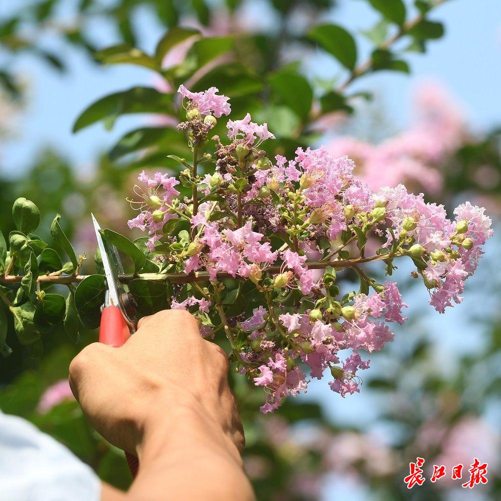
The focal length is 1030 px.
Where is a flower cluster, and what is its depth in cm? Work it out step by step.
Pixel: (294, 251)
Opposite edges: (136, 189), (444, 309)
Size in the image = sqrt((444 - 136)^2 + (309 - 189)^2) = 331 px
True size ≈ 21.9 cm
Distance = focal length * true size / size in the image = 1030 * 21.9 / 331 = 68.1 cm
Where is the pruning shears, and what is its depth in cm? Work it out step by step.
Pixel: (116, 309)
Opposite edges: (92, 215), (135, 476)
Size in the image = sqrt((135 - 92)^2 + (476 - 215)^2) = 265 px
True size ≈ 17.7 cm
Distance = focal length * true size / size in the image = 1030 * 17.7 / 265 = 68.8 cm
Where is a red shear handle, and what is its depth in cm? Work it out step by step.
Pixel: (117, 339)
Opposite edges: (109, 306), (134, 477)
Size in the image = sqrt((134 - 109)^2 + (477 - 306)^2) = 173 px
True size ≈ 11.0 cm
Distance = focal length * true size / size in the image = 1030 * 11.0 / 173 = 65.5 cm
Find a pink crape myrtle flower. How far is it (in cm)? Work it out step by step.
Pixel: (207, 101)
Opposite edges: (177, 90), (231, 110)
Size in the image = sqrt((231 - 177)^2 + (110 - 90)^2) = 58 px
True size ≈ 3.8 cm
Distance = focal length * true size / size in the image = 1030 * 3.8 / 58 = 67.5 cm
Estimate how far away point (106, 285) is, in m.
0.709
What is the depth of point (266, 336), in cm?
66.5
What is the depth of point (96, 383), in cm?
60.8
